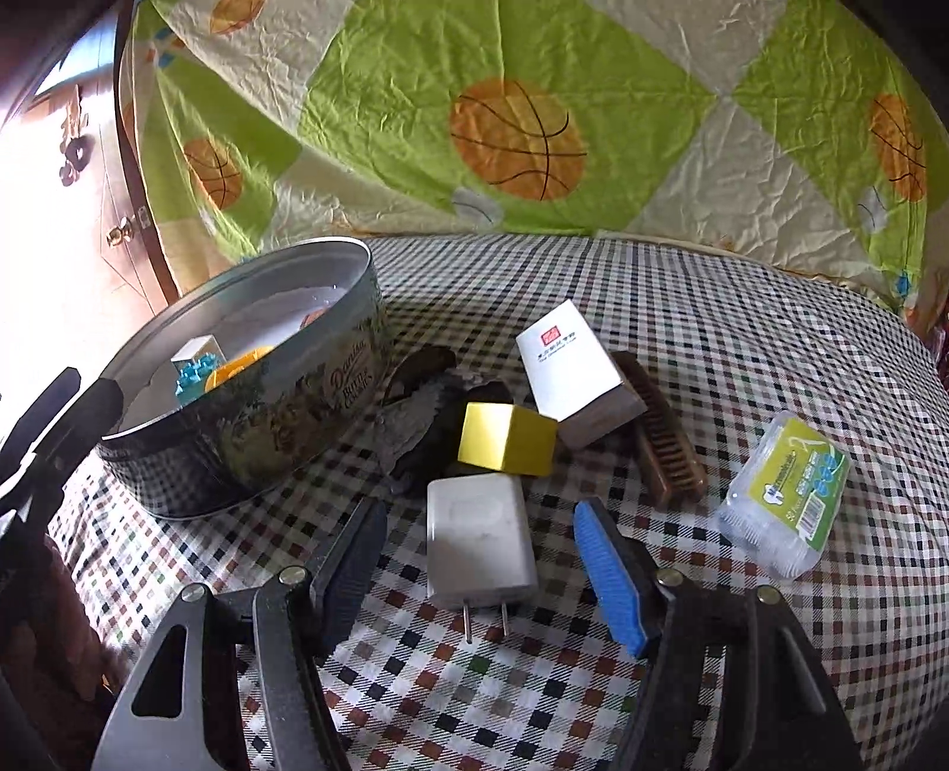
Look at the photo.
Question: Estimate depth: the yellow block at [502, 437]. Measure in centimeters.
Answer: 13.4 cm.

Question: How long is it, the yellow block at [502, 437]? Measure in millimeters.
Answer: 38 mm.

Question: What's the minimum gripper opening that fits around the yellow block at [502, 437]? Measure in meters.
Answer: 0.025 m.

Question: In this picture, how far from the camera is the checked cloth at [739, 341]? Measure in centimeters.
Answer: 21.9 cm.

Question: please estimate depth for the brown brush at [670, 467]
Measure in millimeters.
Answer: 138 mm.

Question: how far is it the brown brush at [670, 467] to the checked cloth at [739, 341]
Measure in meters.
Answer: 0.159 m.

